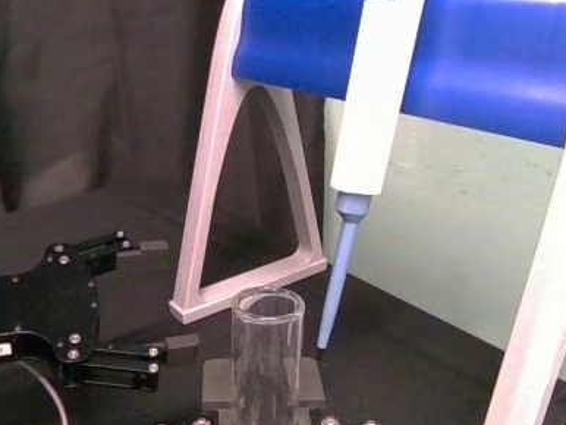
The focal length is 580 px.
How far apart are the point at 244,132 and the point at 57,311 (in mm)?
632

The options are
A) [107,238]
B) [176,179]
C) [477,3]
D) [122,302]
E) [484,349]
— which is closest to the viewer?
[477,3]

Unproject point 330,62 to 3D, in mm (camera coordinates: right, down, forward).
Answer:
(30, -96, 371)

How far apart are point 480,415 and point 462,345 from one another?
0.078 meters

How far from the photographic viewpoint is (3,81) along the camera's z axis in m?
0.654

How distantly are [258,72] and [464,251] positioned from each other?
1.686ft

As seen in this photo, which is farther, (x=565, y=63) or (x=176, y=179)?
(x=176, y=179)

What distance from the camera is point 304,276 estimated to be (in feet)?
1.921

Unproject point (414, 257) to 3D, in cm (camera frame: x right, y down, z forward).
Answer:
(19.7, 6.7, 91.0)

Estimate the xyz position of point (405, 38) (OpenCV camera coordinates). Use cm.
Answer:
(6.2, -8.9, 30.0)

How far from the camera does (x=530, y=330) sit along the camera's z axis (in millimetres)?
273

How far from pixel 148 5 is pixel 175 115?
0.152m

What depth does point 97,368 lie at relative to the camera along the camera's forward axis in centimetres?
30.5

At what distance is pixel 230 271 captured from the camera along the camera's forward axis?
0.588 meters

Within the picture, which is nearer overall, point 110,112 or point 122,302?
point 122,302

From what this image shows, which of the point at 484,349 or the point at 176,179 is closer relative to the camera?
the point at 484,349

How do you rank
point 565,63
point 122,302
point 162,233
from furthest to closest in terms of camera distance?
1. point 162,233
2. point 122,302
3. point 565,63

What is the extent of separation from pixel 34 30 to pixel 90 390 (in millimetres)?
455

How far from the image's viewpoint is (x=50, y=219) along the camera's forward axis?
2.264 feet

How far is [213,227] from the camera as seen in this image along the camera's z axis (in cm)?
67.3

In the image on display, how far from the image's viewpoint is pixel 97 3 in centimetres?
69.3

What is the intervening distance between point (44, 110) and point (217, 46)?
0.354 metres

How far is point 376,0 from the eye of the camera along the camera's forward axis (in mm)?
298
